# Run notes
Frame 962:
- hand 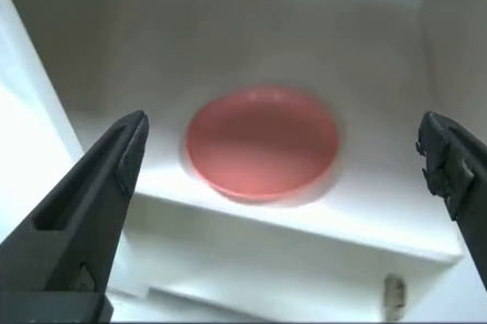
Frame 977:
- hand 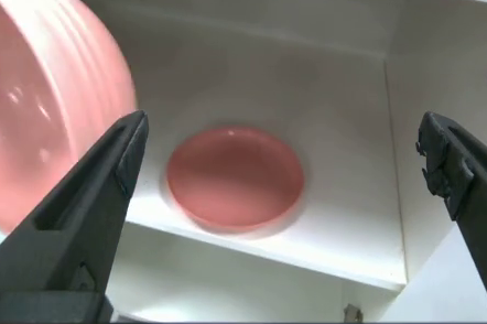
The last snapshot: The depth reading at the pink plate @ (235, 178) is 0.44 metres.
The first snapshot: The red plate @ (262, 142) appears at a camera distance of 0.40 metres.
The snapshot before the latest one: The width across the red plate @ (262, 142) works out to 0.17 metres.
